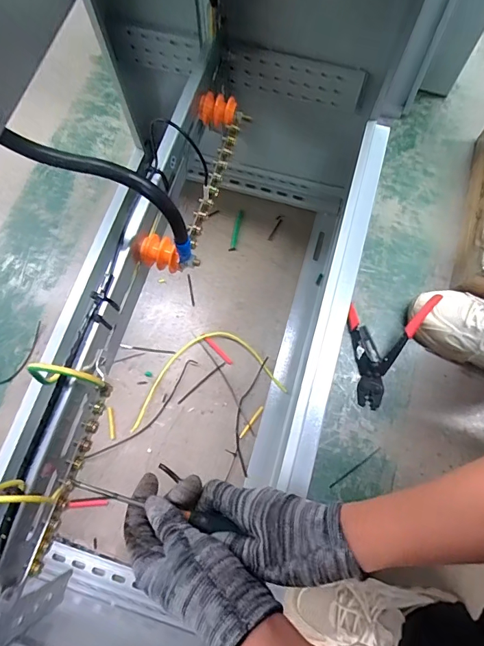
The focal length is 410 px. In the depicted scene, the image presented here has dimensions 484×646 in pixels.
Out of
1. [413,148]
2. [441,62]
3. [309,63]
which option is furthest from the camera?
[441,62]

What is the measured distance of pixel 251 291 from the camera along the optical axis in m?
0.70

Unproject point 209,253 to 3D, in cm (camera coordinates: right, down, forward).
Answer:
(-5.7, -12.1, 71.7)

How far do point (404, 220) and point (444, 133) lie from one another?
0.21m

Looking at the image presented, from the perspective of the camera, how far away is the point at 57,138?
790 mm

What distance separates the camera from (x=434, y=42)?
788 mm

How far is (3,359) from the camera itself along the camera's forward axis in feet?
2.19

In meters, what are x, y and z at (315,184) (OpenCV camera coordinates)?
(0.128, -0.242, 0.723)

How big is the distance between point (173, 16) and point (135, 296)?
1.158 feet

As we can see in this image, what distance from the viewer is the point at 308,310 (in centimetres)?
68.4

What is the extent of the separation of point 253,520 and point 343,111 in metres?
0.52

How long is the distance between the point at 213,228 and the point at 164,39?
0.28 metres

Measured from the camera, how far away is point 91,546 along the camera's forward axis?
583 mm

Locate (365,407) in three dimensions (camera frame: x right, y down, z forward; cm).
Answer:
(19.0, 13.0, 63.5)

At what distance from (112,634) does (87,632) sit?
2.7 cm

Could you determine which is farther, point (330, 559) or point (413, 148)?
point (413, 148)

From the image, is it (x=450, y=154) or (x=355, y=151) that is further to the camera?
(x=450, y=154)

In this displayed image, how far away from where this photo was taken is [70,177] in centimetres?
76.2

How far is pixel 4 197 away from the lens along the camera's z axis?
29.64 inches

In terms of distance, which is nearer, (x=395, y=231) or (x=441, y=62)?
(x=395, y=231)

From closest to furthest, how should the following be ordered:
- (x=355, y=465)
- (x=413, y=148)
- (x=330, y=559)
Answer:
(x=330, y=559)
(x=355, y=465)
(x=413, y=148)

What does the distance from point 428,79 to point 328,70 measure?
576 millimetres

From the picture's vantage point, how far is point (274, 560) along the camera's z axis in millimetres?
300
